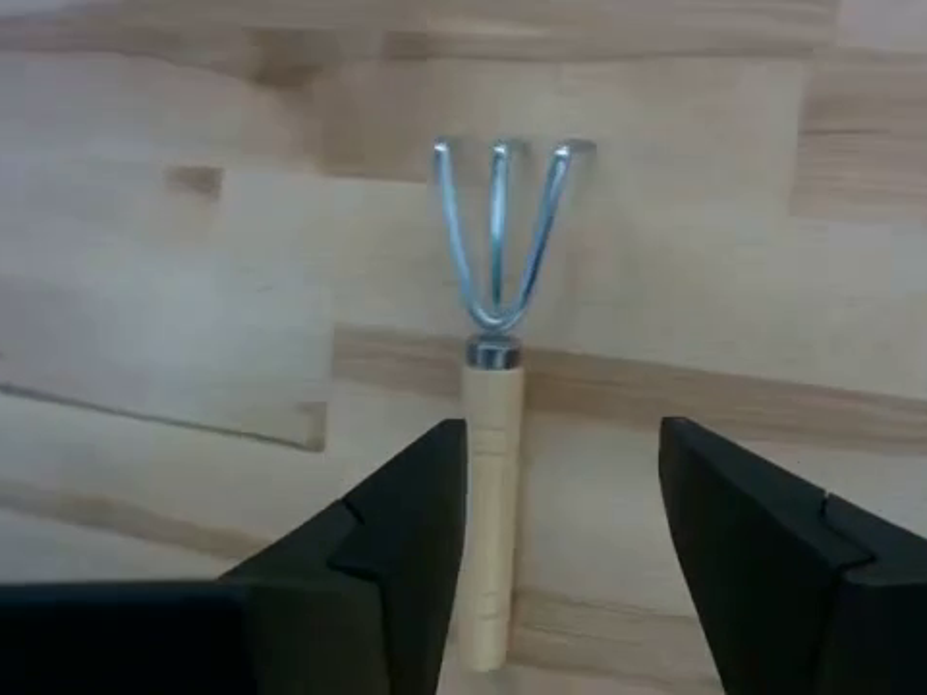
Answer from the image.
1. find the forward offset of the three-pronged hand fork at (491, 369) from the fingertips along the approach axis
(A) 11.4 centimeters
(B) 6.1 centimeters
(B) 6.1 centimeters
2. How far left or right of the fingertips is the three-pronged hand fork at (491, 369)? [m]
left 0.017 meters
